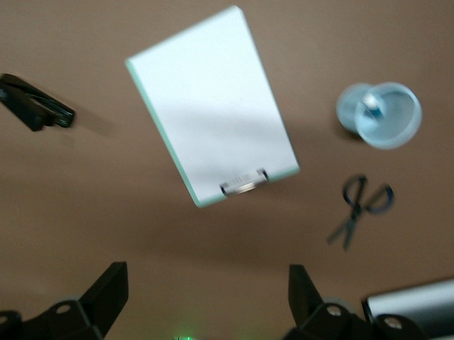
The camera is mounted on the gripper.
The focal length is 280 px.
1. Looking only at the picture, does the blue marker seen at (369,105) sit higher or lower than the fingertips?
higher
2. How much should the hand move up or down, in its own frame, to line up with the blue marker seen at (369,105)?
12.5 cm up
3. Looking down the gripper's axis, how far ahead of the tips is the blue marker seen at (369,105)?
23.3 cm
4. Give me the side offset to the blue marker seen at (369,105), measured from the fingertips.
21.1 cm right
